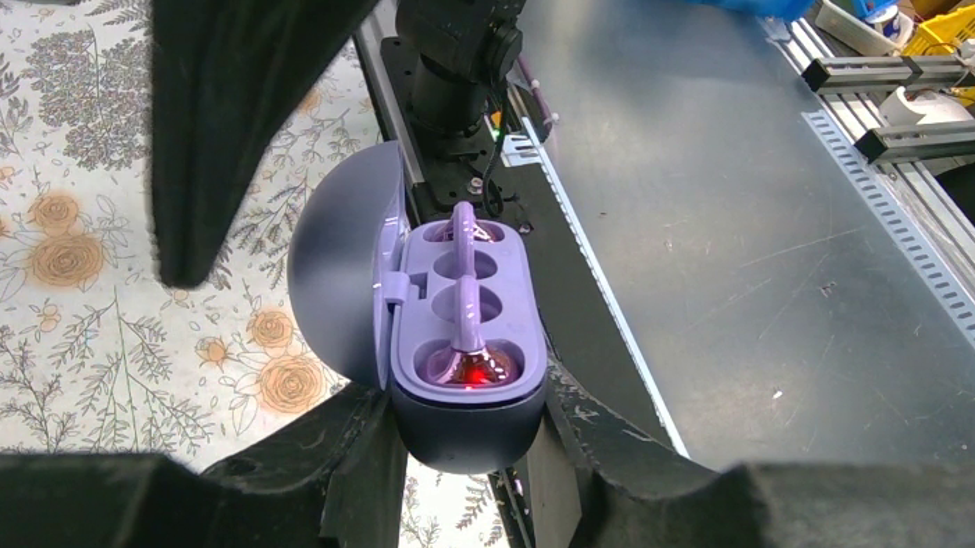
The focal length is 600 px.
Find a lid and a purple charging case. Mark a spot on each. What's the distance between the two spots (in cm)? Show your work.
Lid: pixel (352, 226), depth ≈ 10.8 cm
Purple charging case: pixel (376, 270), depth ≈ 10.2 cm
Difference across the image ≈ 1.0 cm
Depth difference = 10.8 − 10.2 = 0.6 cm
Total distance = √(difference across the image² + depth difference²) = √(1.0² + 0.6²) = 1.2 cm
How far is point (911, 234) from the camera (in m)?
0.604
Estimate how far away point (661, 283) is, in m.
0.494
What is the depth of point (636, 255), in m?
0.503
